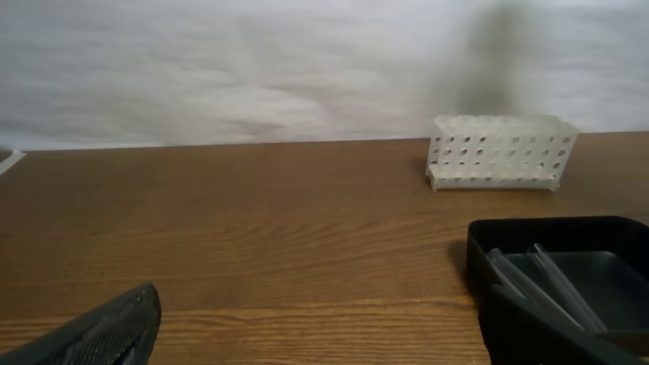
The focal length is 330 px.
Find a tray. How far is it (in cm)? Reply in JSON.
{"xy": [553, 227], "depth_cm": 34.8}
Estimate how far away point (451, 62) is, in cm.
57.3
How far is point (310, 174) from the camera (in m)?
0.53
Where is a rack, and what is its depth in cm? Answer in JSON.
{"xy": [499, 152], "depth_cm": 45.8}
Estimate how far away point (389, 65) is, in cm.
57.1
